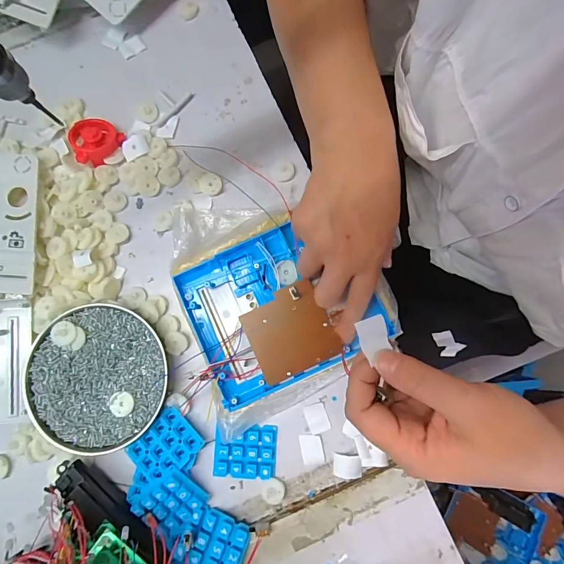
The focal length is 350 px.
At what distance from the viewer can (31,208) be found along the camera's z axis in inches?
13.54

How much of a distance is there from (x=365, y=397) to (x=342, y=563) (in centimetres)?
20.6

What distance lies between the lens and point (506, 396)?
20.2 cm

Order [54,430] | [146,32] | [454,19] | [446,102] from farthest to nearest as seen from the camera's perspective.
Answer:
[146,32] → [54,430] → [446,102] → [454,19]

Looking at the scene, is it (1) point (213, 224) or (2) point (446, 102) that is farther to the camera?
(1) point (213, 224)

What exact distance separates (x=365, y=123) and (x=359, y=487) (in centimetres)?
31.3

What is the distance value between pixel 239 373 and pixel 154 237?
0.17 metres

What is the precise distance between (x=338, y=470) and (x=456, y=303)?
23.0 centimetres

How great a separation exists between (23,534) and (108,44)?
20.47 inches

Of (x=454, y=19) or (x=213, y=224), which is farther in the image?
(x=213, y=224)

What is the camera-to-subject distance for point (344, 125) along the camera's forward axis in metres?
0.26

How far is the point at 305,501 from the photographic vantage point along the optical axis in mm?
342

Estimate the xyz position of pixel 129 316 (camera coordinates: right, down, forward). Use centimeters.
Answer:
(-15.0, 3.3, 34.2)

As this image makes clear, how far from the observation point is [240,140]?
382mm

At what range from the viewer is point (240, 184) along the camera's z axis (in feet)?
1.25

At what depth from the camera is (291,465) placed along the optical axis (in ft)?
1.14

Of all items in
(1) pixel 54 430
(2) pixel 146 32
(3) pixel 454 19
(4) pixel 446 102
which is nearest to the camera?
(3) pixel 454 19

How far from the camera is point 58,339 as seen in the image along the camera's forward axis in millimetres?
330

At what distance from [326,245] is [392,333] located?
0.348ft

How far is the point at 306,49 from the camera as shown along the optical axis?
254 mm

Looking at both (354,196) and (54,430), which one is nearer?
(354,196)

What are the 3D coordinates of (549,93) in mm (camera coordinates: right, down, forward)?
(153, -108, 208)

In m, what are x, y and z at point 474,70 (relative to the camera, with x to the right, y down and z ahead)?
(0.125, -0.138, 0.234)
